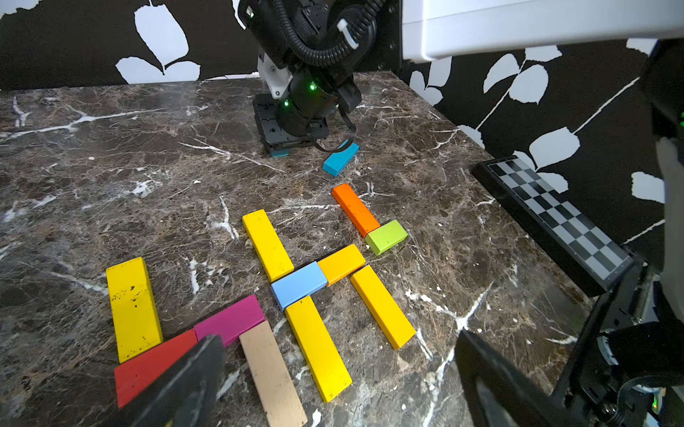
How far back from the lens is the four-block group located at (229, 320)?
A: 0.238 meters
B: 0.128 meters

A

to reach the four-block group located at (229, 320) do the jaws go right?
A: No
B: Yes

A

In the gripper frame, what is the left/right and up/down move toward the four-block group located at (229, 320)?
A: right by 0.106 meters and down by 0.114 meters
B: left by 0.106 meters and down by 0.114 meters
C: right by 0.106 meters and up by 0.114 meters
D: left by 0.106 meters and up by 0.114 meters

B

